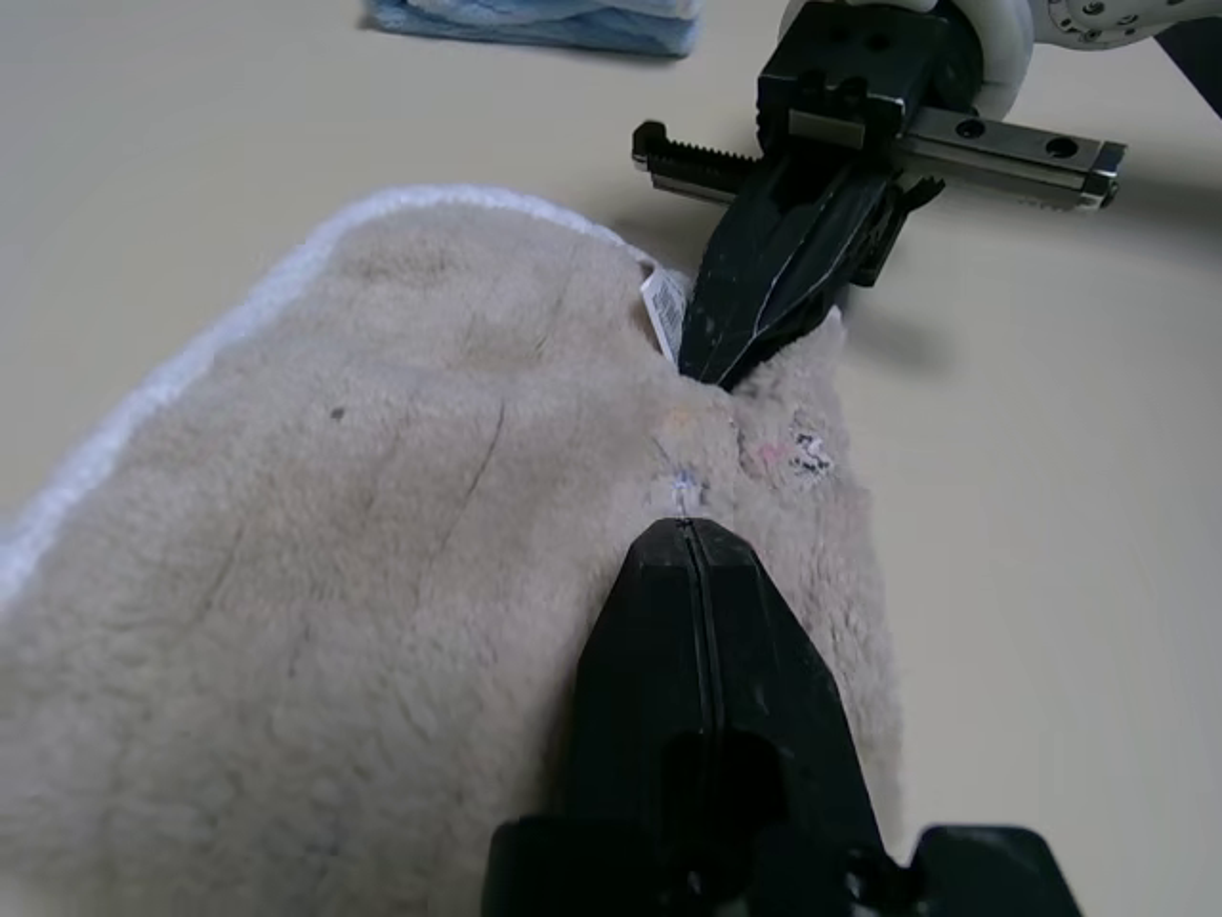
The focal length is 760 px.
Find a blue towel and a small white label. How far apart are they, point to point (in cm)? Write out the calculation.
Blue towel: pixel (638, 27), depth ≈ 35.6 cm
Small white label: pixel (669, 291), depth ≈ 21.2 cm
Gap across the image ≈ 15.9 cm
Depth gap = 35.6 - 21.2 = 14.4 cm
Total distance = √(gap across the image² + depth gap²) = √(15.9² + 14.4²) = 21.5 cm
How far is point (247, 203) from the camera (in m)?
0.256
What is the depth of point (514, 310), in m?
0.219
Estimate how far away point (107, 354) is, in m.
0.202
